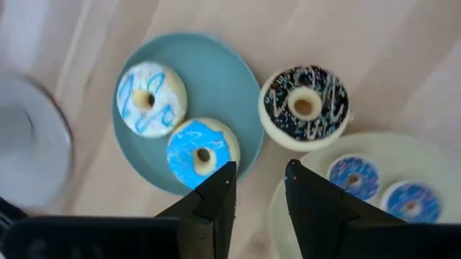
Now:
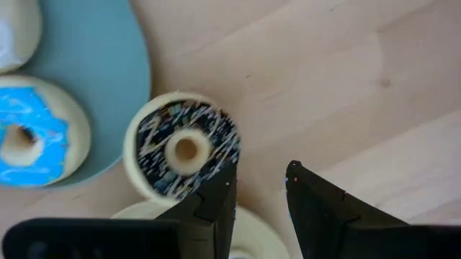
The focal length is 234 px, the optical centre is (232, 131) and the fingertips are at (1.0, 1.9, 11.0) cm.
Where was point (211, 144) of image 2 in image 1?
[318, 92]
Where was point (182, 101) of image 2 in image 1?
[282, 73]
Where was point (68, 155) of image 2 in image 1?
[230, 153]
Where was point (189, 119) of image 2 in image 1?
[293, 80]
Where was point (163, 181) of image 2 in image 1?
[299, 129]
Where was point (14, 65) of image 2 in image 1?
[182, 116]
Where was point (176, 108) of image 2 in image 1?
[281, 78]
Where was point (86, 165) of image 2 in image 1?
[243, 161]
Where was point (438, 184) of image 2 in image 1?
out of view
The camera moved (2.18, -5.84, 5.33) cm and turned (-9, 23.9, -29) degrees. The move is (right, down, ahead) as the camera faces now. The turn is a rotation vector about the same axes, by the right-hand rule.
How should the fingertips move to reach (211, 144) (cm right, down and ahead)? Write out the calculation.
Match in image 1: (318, 92)
Lens distortion: small
Corrected for the turn = (318, 92) rotated by (9, -23.9, 29) degrees = (238, 80)
Shift in y = 80 − 144 = -64 px
Pixels from centre = 80 − 131 = -51 px
Depth = (focal length × move down − pixels from centre × move ahead) ÷ shift = (234 × (-5.84) − (-51) × 5.33) ÷ (-64) = (-1366.56 − (-271.83)) ÷ (-64) = -1094.73 ÷ (-64) = 17.1 cm
Right of the camera = (x − centre x) × depth ÷ focal length = (211 − 232) × 17.1 ÷ 234 = -1.5 cm
Down from the camera = (y − centre y) × depth ÷ focal length = (144 − 131) × 17.1 ÷ 234 = 1.0 cm
Offset = (right, down, depth) − fingertips = (-1.5, 1.0, 17.1) − (1.0, 1.9, 11.0) = (-2.5, -0.9, 6.1) cm
Between the fingers? no
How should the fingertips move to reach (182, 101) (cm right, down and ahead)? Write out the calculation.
Match in image 1: (282, 73)
Lens distortion: small
Corrected for the turn = (282, 73) rotated by (9, -23.9, 29) degrees = (219, 44)
Shift in y = 44 − 101 = -57 px
Pixels from centre = 44 − 131 = -87 px
Depth = (focal length × move down − pixels from centre × move ahead) ÷ shift = (234 × (-5.84) − (-87) × 5.33) ÷ (-57) = (-1366.56 − (-463.71)) ÷ (-57) = -902.85 ÷ (-57) = 15.8 cm
Right of the camera = (x − centre x) × depth ÷ focal length = (182 − 232) × 15.8 ÷ 234 = -3.4 cm
Down from the camera = (y − centre y) × depth ÷ focal length = (101 − 131) × 15.8 ÷ 234 = -2.0 cm
Offset = (right, down, depth) − fingertips = (-3.4, -2.0, 15.8) − (1.0, 1.9, 11.0) = (-4.4, -3.9, 4.8) cm
Between the fingers? no
